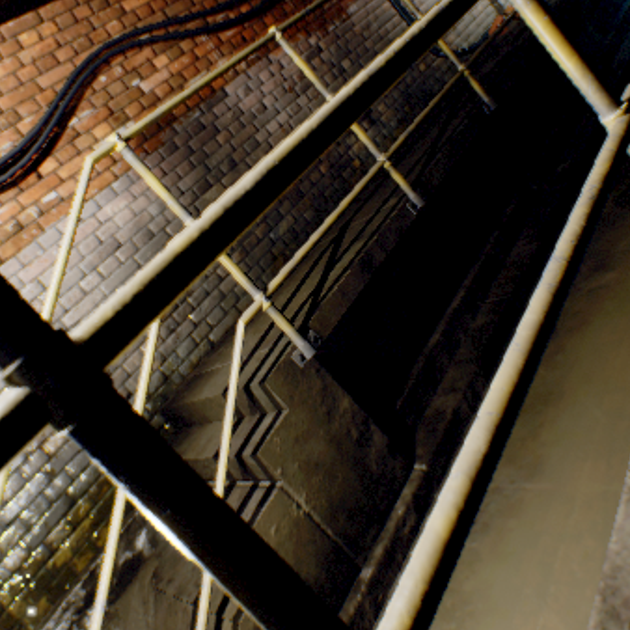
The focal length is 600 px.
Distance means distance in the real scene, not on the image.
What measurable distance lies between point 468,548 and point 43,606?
2.24 m

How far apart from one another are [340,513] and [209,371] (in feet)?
4.12

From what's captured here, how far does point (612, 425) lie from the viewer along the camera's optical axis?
100 inches

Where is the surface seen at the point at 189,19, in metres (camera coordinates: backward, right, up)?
(-4.42, -1.01, 2.37)

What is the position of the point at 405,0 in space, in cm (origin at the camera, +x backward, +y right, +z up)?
(-391, 63, 221)

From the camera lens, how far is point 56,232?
3.68 meters

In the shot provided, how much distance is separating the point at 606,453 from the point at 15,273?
3195mm

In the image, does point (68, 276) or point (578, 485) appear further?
point (68, 276)

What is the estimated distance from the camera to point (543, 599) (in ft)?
7.26

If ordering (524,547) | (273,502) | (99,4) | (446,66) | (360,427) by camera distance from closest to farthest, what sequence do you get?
1. (524,547)
2. (273,502)
3. (360,427)
4. (99,4)
5. (446,66)

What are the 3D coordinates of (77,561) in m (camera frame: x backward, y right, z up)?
(-3.46, -1.31, -1.31)

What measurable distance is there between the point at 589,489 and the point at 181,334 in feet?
8.46

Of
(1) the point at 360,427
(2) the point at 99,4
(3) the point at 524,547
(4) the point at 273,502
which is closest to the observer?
(3) the point at 524,547

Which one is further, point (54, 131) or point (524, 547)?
point (54, 131)

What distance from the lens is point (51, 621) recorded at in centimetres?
325

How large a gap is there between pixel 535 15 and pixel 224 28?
4.07 m

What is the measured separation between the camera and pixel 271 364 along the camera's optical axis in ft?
9.35

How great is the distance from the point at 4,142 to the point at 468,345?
3093mm

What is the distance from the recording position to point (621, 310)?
303 cm

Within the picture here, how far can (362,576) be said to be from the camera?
276 centimetres

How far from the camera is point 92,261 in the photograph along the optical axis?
3.77 m

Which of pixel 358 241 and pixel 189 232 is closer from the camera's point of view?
pixel 189 232

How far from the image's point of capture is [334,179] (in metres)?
5.08
